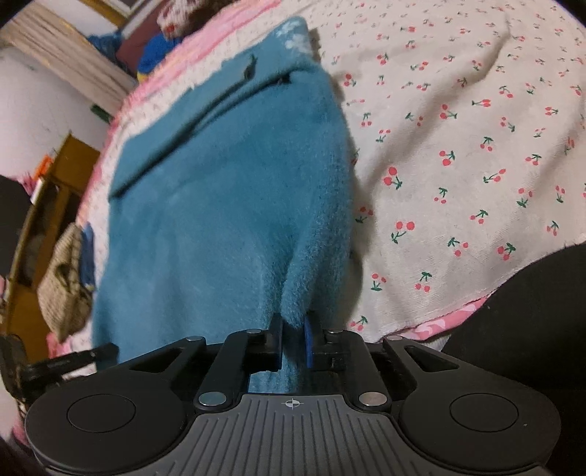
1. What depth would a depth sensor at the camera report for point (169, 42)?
1308 mm
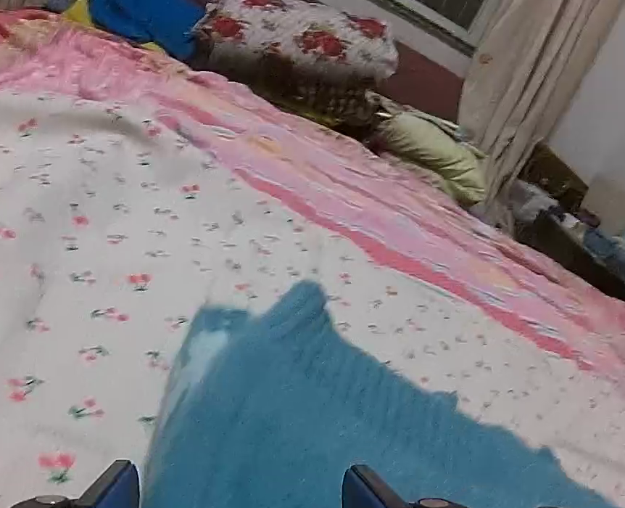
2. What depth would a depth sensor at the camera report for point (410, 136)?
1595 mm
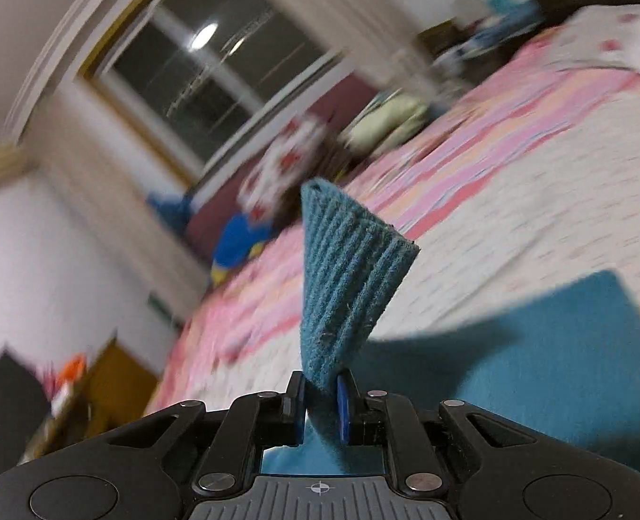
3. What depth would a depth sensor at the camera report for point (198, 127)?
2253 mm
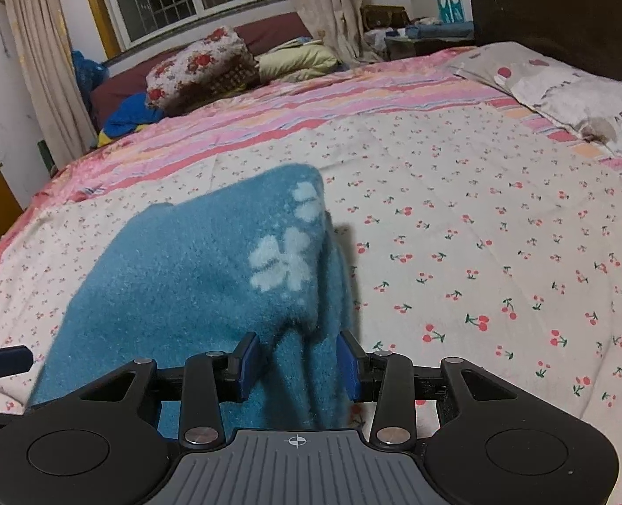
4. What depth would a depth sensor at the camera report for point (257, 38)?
1648 mm
